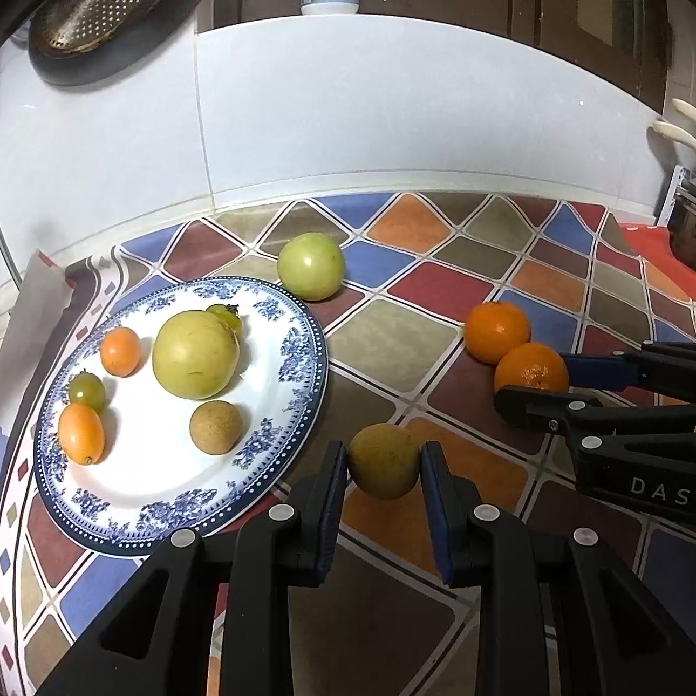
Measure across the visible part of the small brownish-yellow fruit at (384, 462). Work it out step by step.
Physical span ≈ 2.8 cm
Edges: (384, 423), (384, 500)
Span in the image = 500 - 423 = 77 px
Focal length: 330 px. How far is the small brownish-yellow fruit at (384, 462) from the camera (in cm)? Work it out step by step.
Depth = focal length · physical span / span in the image = 330 · 2.8 / 77 = 12.0 cm
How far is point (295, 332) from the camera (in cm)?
19.8
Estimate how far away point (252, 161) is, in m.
0.268
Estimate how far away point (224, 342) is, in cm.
15.7
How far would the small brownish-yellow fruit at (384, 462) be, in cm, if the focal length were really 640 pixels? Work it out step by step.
Depth = focal length · physical span / span in the image = 640 · 2.8 / 77 = 23.3 cm
